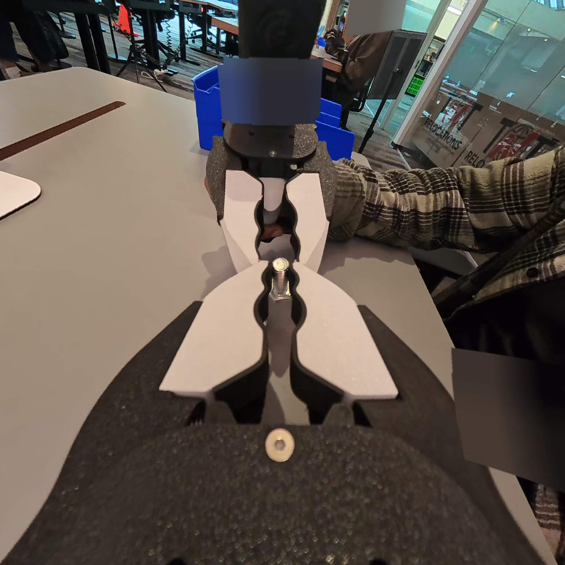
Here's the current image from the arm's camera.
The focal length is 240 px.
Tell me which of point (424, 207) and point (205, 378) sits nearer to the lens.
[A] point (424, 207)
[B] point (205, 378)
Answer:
[B] point (205, 378)
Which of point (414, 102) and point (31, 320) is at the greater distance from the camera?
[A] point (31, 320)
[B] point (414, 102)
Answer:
[B] point (414, 102)
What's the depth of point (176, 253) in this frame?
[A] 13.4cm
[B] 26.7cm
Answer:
[B] 26.7cm
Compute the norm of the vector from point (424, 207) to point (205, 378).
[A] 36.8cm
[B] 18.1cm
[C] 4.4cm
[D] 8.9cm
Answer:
[A] 36.8cm
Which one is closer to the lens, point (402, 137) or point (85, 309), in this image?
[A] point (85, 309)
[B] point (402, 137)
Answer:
[A] point (85, 309)
